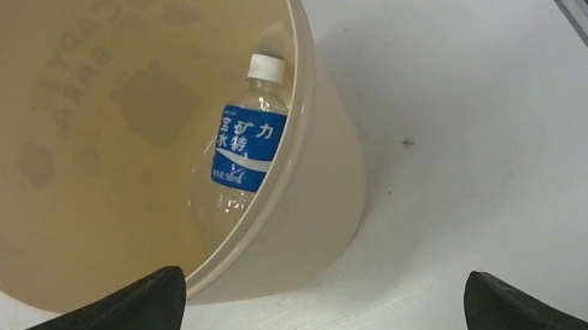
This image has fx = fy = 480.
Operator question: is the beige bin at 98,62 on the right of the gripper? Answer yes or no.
no

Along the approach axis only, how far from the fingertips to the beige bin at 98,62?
roughly 0.24 metres

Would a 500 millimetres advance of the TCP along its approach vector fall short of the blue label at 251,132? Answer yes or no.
no

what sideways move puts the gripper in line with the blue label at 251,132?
left by 0.06 metres

